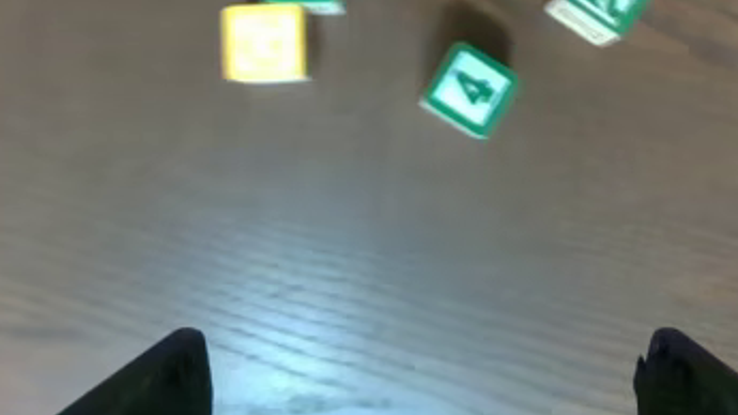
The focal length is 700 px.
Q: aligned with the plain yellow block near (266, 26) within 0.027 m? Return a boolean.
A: False
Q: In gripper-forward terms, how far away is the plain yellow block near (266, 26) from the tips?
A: Approx. 0.199 m
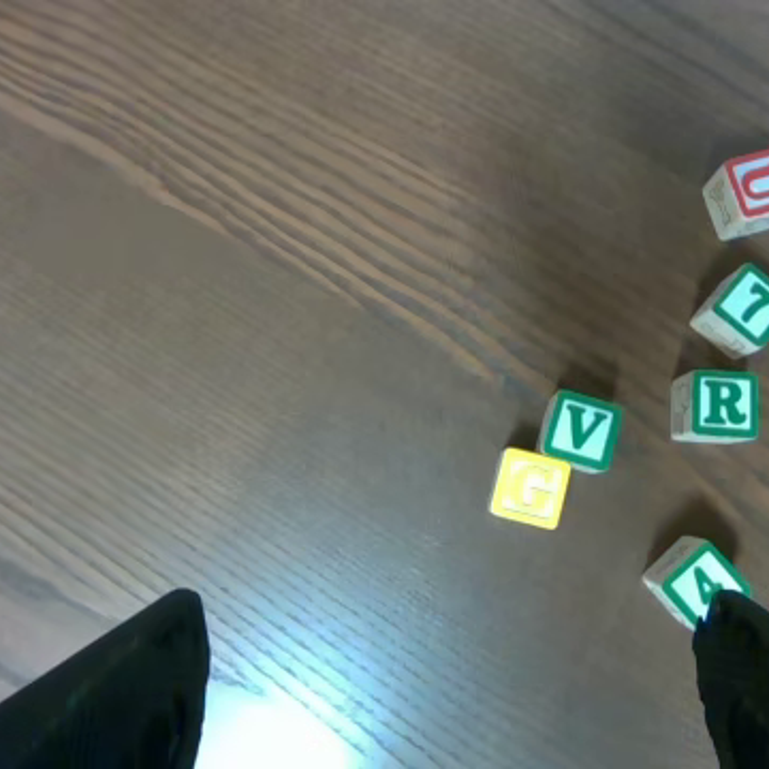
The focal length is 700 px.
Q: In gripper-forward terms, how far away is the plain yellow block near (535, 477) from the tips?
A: Approx. 0.185 m
